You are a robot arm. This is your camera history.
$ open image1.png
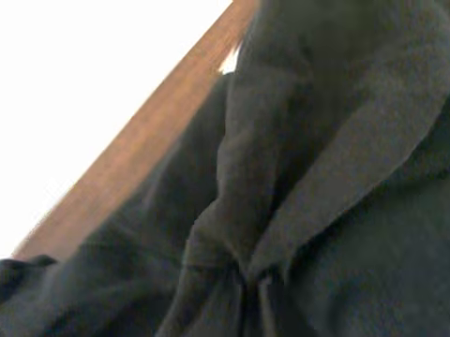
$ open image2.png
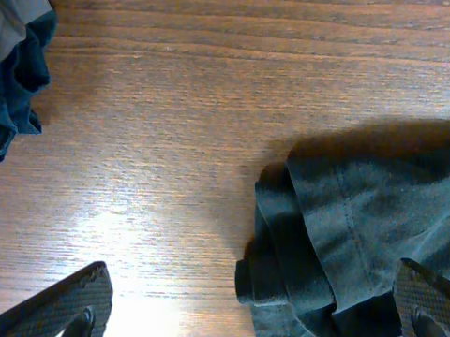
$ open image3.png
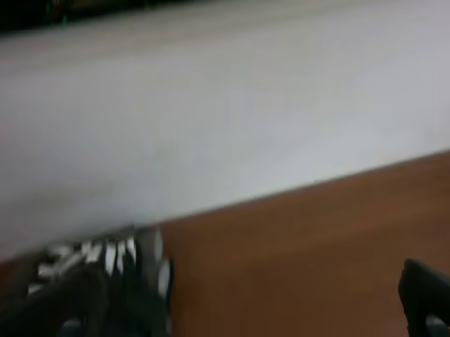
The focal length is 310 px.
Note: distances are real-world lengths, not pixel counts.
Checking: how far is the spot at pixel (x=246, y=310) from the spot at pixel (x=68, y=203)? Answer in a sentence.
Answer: The spot at pixel (x=246, y=310) and the spot at pixel (x=68, y=203) sit about 0.378 meters from each other.
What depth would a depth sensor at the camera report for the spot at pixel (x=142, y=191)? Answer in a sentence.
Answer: The depth at the spot at pixel (x=142, y=191) is 0.598 meters.
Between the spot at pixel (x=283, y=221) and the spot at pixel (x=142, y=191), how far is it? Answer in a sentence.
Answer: The estimated distance from the spot at pixel (x=283, y=221) to the spot at pixel (x=142, y=191) is 0.282 meters.
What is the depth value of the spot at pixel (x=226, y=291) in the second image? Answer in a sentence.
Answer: Measured from the camera, the spot at pixel (x=226, y=291) in the second image is 0.209 meters away.
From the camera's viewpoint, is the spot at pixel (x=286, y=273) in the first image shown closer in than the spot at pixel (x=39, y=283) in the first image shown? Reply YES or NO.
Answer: YES
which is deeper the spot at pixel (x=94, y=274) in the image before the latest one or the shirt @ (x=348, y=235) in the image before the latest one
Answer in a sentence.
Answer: Checking the spot at pixel (x=94, y=274) in the image before the latest one against the shirt @ (x=348, y=235) in the image before the latest one, the farther from the camera turns out to be the shirt @ (x=348, y=235) in the image before the latest one.
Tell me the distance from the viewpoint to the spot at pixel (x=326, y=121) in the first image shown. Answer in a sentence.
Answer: Seen from the camera, the spot at pixel (x=326, y=121) in the first image shown lies at a depth of 0.118 meters.
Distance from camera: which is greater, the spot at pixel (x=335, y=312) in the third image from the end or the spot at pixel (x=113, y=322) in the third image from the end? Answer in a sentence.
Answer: As for the spot at pixel (x=335, y=312) in the third image from the end and the spot at pixel (x=113, y=322) in the third image from the end, the farther away is the spot at pixel (x=113, y=322) in the third image from the end.
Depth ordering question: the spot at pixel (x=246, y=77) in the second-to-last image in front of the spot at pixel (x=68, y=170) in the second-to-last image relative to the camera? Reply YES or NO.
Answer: YES
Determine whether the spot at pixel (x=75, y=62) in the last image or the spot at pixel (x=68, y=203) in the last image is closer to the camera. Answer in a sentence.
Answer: Of the spot at pixel (x=75, y=62) in the last image and the spot at pixel (x=68, y=203) in the last image, the shallower in depth is the spot at pixel (x=75, y=62) in the last image.
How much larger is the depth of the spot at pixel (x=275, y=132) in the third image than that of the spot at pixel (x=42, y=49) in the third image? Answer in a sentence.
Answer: Depth-wise, the spot at pixel (x=275, y=132) in the third image exceeds the spot at pixel (x=42, y=49) in the third image by 0.140 meters.
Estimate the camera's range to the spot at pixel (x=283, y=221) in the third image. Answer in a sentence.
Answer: Seen from the camera, the spot at pixel (x=283, y=221) in the third image lies at a depth of 0.612 meters.
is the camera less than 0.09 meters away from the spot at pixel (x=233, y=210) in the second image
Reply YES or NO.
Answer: NO
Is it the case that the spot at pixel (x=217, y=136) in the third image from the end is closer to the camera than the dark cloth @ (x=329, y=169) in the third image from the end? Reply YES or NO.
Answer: NO
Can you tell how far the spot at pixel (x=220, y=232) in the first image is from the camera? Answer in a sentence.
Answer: The range from the camera to the spot at pixel (x=220, y=232) in the first image is 0.103 meters.
